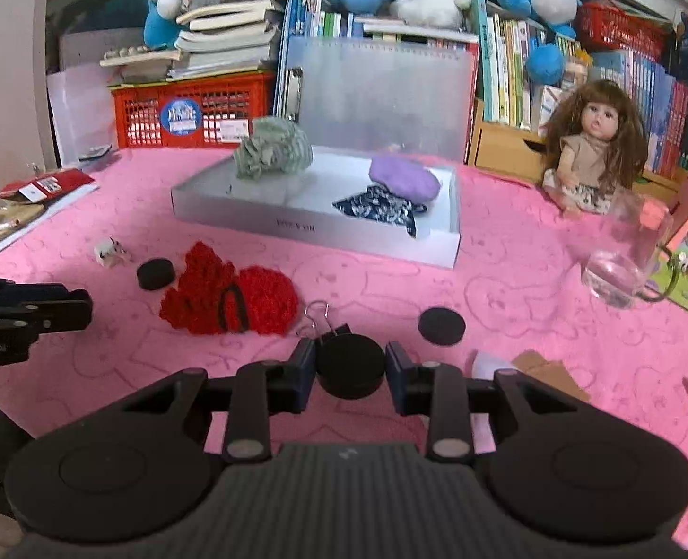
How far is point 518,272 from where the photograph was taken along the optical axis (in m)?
0.31

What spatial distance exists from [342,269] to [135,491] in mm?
262

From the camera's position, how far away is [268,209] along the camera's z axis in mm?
318

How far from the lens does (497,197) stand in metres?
0.47

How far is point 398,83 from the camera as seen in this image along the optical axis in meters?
0.52

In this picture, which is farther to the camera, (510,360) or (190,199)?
(190,199)

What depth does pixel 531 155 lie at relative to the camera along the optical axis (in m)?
0.54

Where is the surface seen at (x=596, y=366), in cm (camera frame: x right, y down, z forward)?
(19.1, 6.9, 21.2)

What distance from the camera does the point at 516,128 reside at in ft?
1.81

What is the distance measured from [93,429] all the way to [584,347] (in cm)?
30.0

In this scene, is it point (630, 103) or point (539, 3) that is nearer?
point (630, 103)

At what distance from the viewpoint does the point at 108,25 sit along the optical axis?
501mm

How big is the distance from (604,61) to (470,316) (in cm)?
64.7

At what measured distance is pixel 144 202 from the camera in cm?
39.8

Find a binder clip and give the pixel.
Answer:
[328,327]

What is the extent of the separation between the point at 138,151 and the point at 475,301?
0.69 metres

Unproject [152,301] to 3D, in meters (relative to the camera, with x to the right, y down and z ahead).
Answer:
(-0.149, 0.019, 0.246)

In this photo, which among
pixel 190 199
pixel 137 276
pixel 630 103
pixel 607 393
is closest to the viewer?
pixel 607 393
